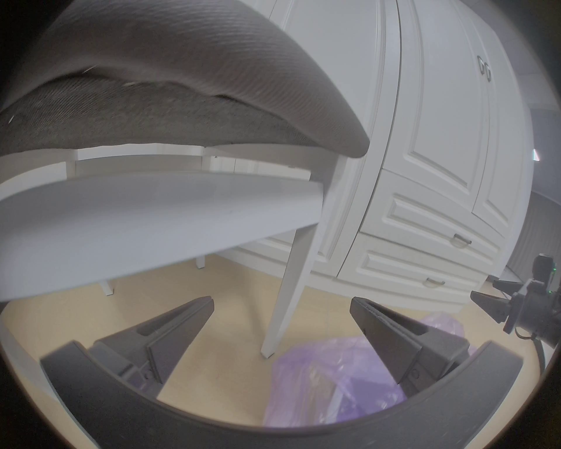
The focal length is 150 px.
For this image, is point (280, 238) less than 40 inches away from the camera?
yep
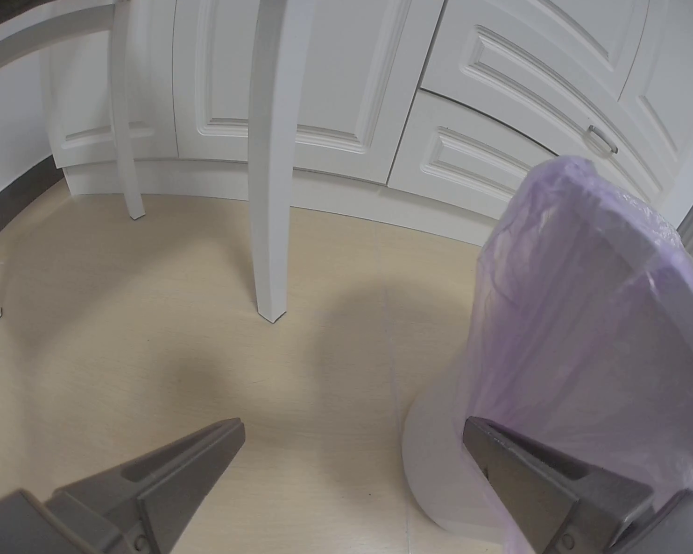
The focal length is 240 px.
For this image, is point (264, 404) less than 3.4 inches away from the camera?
nope
